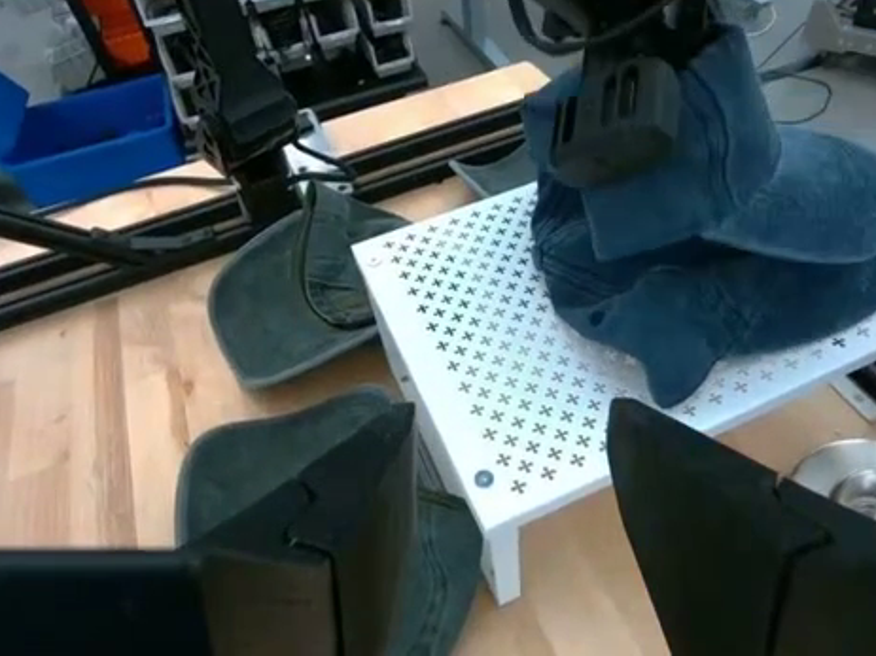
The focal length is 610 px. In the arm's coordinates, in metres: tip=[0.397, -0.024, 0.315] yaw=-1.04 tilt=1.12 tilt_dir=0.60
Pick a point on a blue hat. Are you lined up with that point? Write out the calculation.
Blue hat: at (752, 203)
Going straight down, the gripper lands: below the image
Gap right in the image ≈ 0.120 m
Gap up in the image ≈ 0.177 m
Image right, in the arm's axes = (cos(yaw), sin(yaw)) = (cos(-1.04), sin(-1.04)) = (0.506, -0.862)
Image up, in the arm's axes = (-sin(yaw), cos(yaw)) = (0.862, 0.506)
Move = gap right * image right + gap up * image up = 0.120 * (0.506, -0.862) + 0.177 * (0.862, 0.506) = (0.213, -0.014) m
New position = tip + move = (0.397, -0.024) + (0.213, -0.014) = (0.610, -0.038) m
Length of the move = sqrt(0.213^2 + (-0.014)^2) = 0.213 m
Lined up (within 0.02 m)? 0.213 >= 0.02, so no
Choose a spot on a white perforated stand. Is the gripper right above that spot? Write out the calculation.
White perforated stand: at (487, 335)
Going straight down, the gripper lands: below the image
Gap right in the image ≈ -0.013 m
Gap up in the image ≈ 0.176 m
Image right, in the arm's axes = (cos(yaw), sin(yaw)) = (cos(-1.04), sin(-1.04)) = (0.506, -0.862)
Image up, in the arm's axes = (-sin(yaw), cos(yaw)) = (0.862, 0.506)
Move = gap right * image right + gap up * image up = -0.013 * (0.506, -0.862) + 0.176 * (0.862, 0.506) = (0.145, 0.100) m
New position = tip + move = (0.397, -0.024) + (0.145, 0.100) = (0.542, 0.076) m
Length of the move = sqrt(0.145^2 + 0.100^2) = 0.176 m
Lined up (within 0.02 m)? 0.176 >= 0.02, so no
